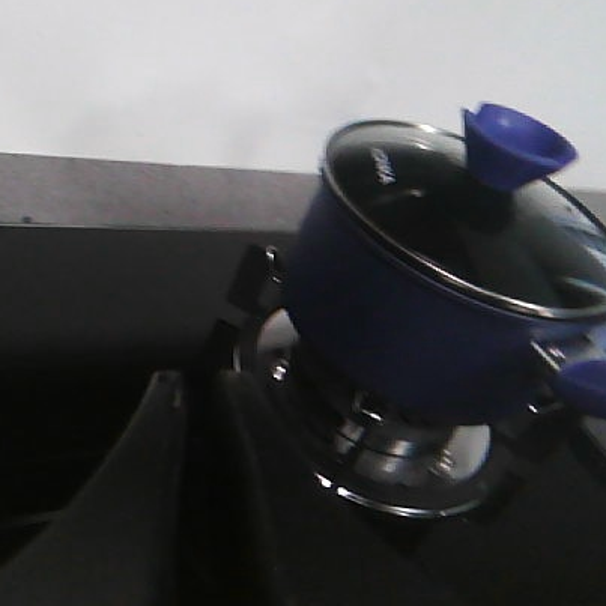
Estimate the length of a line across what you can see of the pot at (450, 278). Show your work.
Physical span ≈ 16.0 cm
Edges: (478, 423), (508, 108)
Span in pixels = √((508 - 478)² + (423 - 108)²) = 316 px
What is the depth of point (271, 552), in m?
0.068
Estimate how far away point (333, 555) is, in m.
0.068
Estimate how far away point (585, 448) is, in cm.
48.0
